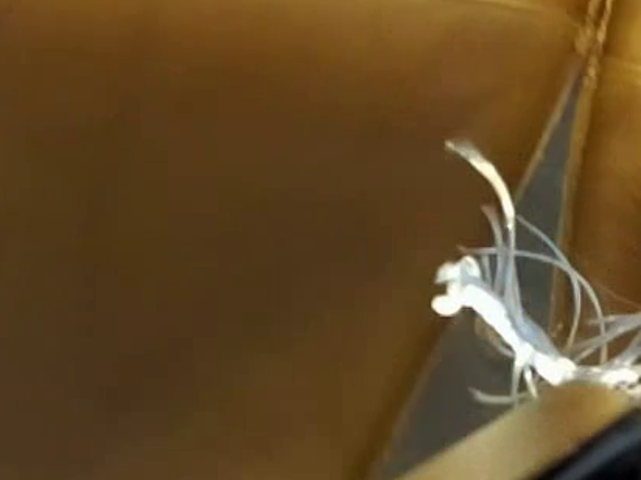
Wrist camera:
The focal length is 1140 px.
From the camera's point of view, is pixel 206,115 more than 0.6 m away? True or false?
false
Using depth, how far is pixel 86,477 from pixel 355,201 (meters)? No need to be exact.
about 0.12 m
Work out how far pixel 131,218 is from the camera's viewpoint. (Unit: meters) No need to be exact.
about 0.37 m
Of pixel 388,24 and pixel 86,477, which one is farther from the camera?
pixel 388,24
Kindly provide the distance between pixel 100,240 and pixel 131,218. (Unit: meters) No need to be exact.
about 0.01 m
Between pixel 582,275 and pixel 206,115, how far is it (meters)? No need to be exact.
about 0.14 m
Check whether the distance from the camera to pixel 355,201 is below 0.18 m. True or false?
false
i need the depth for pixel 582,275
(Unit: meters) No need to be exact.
about 0.38 m
